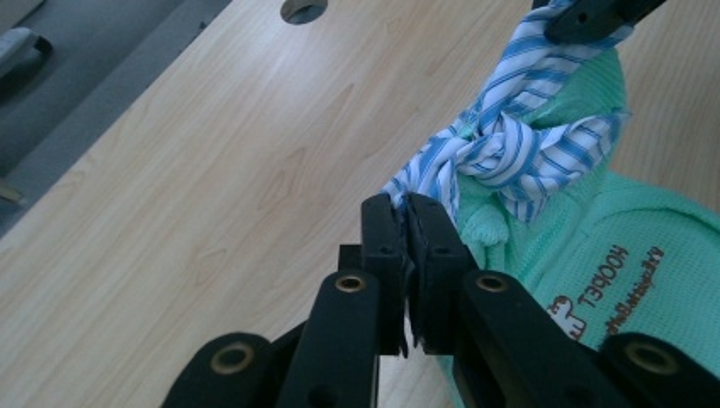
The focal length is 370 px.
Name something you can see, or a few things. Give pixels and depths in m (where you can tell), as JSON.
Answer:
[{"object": "striped tie", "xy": [500, 157]}, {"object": "pouch", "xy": [627, 255], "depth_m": 0.218}]

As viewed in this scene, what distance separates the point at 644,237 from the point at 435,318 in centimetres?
21.1

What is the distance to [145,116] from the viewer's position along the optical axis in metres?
0.343

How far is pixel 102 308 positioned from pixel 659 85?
438mm

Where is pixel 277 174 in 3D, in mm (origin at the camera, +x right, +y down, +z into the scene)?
(-65, -24, 291)

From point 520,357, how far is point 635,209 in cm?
23.0

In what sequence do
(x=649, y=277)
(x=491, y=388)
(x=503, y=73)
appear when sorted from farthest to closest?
(x=649, y=277), (x=503, y=73), (x=491, y=388)

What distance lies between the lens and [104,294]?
27.5 centimetres

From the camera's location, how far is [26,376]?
26.0cm

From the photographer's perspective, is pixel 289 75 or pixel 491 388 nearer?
pixel 491 388

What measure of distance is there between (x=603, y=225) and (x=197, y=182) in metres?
0.295

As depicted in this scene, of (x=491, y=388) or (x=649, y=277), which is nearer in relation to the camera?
(x=491, y=388)

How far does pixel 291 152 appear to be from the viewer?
29.8cm

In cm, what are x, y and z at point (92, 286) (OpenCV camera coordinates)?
(-20.5, 6.3, 28.0)

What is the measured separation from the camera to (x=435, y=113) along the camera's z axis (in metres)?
0.288

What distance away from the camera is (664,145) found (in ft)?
0.806

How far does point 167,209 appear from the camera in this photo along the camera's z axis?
296mm

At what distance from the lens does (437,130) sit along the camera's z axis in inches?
11.09
